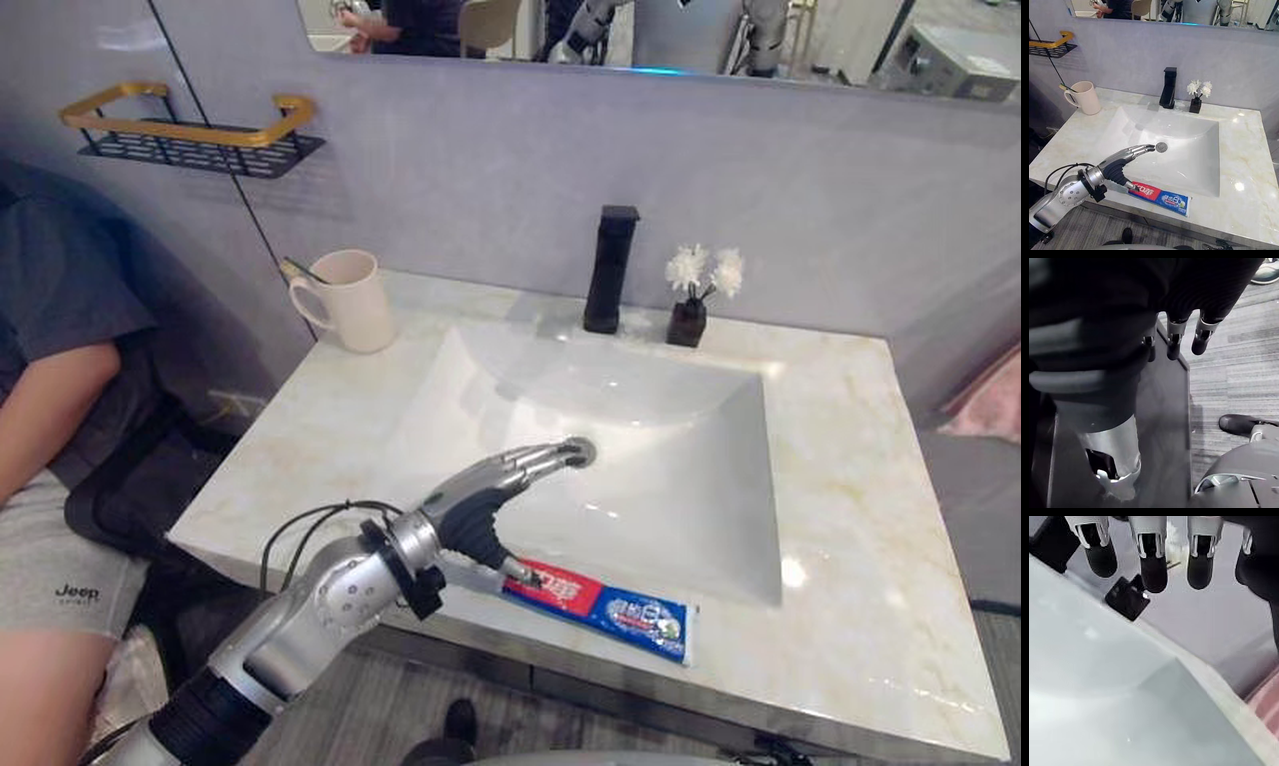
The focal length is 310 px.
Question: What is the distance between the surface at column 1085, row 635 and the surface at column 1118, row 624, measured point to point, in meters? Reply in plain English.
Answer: That's roughly 0.04 m.

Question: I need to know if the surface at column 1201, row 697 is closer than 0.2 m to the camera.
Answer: No.

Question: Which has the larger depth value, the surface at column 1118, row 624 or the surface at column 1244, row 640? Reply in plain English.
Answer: Looks like the surface at column 1244, row 640.

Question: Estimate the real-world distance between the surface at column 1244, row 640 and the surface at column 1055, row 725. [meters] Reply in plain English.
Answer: About 0.43 m, straight-line.

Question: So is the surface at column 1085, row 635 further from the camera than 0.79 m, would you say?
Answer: No.

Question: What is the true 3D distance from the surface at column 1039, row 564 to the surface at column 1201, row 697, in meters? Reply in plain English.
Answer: Close to 0.24 m.

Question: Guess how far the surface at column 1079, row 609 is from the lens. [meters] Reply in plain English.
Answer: Its depth is about 0.36 m.

